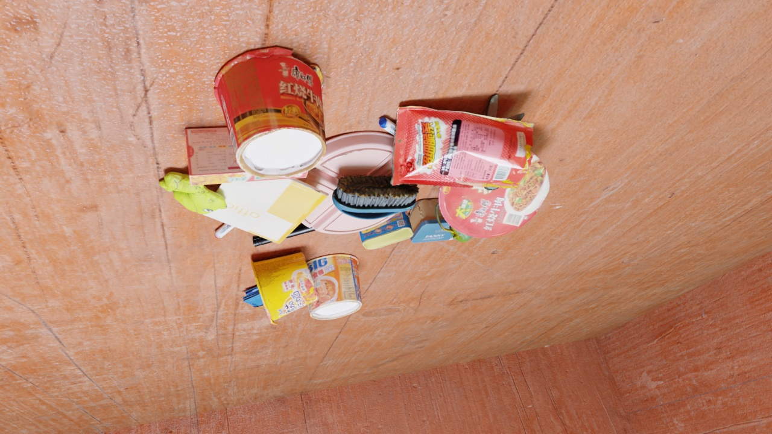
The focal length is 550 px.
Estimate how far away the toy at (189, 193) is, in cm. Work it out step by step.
Endpoints: (165, 174), (224, 208)
Real size: about 10.5 cm
Size in pixels = sqrt((224 - 165)^2 + (208 - 174)^2) = 68 px
Distance = focal length * real size / size in pixels = 550 * 10.5 / 68 = 84.9 cm
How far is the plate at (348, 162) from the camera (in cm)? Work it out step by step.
Endpoints: (347, 132), (347, 233)
Real size: about 16.8 cm
Size in pixels = 233 - 132 = 101 px
Distance = focal length * real size / size in pixels = 550 * 16.8 / 101 = 91.5 cm
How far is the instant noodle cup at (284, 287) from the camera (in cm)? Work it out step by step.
Endpoints: (253, 261), (273, 323)
Real size: about 13.8 cm
Size in pixels = sqrt((273 - 253)^2 + (323 - 261)^2) = 65 px
Distance = focal length * real size / size in pixels = 550 * 13.8 / 65 = 116.8 cm
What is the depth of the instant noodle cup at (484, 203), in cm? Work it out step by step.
Endpoints: (440, 214), (549, 176)
Real size: about 20.4 cm
Size in pixels = sqrt((549 - 440)^2 + (214 - 176)^2) = 115 px
Distance = focal length * real size / size in pixels = 550 * 20.4 / 115 = 97.6 cm
